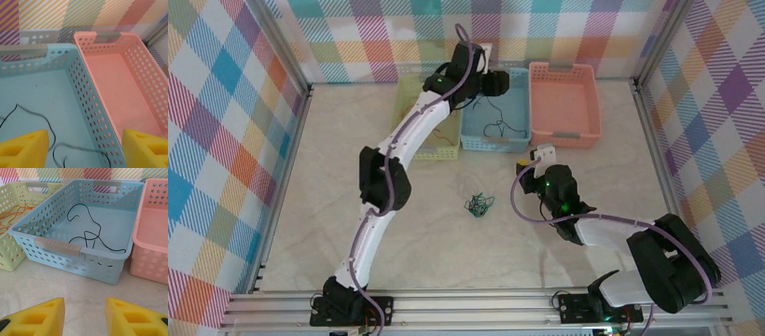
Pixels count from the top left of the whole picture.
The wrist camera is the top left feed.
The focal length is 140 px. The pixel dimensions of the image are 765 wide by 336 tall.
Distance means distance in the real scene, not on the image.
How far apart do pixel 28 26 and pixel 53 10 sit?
0.06m

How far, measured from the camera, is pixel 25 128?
0.25 m

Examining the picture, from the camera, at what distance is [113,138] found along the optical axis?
0.755 feet

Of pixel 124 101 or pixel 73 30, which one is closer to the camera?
pixel 73 30

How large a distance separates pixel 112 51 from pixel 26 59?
0.844ft

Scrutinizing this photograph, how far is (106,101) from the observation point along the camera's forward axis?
1.135 ft

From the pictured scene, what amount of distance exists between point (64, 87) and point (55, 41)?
114 millimetres

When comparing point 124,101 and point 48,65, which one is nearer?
point 48,65

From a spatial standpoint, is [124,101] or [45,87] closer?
[45,87]

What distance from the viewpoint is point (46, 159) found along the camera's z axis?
243 millimetres

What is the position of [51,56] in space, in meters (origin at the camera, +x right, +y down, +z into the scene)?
(-0.067, -0.056, 0.278)

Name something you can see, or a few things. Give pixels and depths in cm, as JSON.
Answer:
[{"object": "blue basket", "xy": [79, 87], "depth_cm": 29.6}, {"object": "pink basket", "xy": [156, 101], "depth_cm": 37.4}]

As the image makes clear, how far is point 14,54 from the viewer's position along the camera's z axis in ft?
0.77

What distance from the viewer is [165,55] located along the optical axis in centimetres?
55.8

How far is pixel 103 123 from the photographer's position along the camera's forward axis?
0.25m

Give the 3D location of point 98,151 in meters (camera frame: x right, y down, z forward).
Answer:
(0.030, 0.133, 0.270)

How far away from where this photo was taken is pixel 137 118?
36.0cm

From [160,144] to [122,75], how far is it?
0.35 meters
